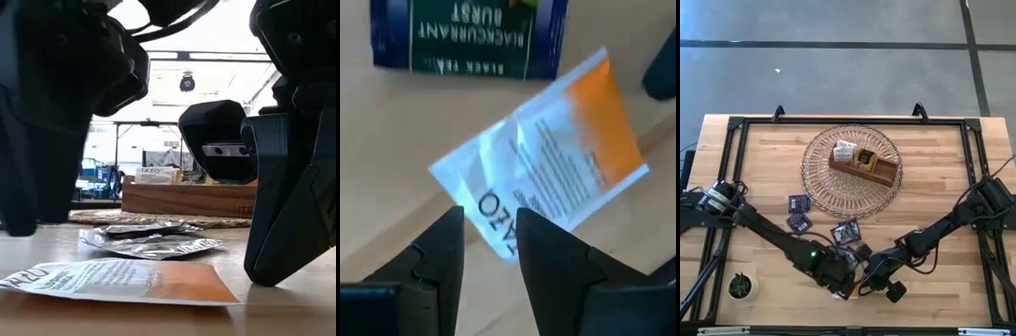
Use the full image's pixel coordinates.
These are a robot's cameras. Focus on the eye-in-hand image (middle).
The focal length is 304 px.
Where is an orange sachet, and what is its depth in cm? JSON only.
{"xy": [559, 160], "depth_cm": 12.3}
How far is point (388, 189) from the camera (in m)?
0.108
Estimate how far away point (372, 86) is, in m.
0.093
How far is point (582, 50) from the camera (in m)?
0.109
